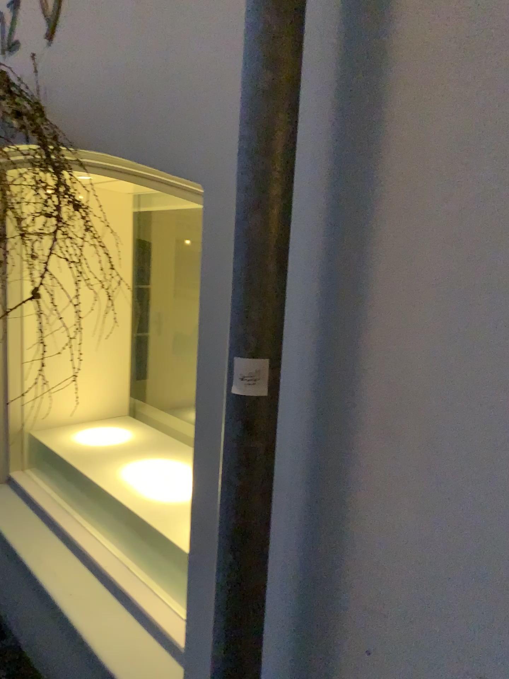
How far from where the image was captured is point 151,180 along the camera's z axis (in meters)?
1.39

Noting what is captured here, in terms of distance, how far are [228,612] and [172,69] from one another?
980 mm

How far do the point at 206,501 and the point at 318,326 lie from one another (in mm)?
449

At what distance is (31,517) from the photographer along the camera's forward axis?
2072 millimetres

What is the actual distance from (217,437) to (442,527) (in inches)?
18.7

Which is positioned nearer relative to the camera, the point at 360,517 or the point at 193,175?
the point at 360,517

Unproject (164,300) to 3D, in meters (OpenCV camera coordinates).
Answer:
(-0.42, -0.15, 2.64)

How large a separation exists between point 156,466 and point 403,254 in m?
1.58

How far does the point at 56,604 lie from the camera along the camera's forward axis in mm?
1697

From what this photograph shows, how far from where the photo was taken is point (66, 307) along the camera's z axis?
1.43m

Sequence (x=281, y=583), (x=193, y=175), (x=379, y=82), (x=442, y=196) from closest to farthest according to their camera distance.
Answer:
(x=442, y=196)
(x=379, y=82)
(x=281, y=583)
(x=193, y=175)

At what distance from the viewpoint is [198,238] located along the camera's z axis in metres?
1.05

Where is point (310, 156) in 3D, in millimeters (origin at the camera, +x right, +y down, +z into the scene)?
(85, -262, 840)

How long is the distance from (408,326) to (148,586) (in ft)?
4.10

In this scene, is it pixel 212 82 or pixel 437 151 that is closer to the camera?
pixel 437 151

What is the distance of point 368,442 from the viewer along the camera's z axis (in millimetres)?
776

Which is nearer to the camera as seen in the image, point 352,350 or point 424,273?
point 424,273

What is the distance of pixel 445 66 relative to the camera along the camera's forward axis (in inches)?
26.3

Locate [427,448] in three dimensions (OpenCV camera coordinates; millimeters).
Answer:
(217, 146, 704)

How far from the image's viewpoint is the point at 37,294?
1.41 m

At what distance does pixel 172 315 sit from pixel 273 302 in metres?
1.86

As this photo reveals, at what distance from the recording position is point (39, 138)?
1.34 metres

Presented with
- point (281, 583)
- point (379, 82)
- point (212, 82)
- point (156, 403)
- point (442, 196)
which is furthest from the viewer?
point (156, 403)
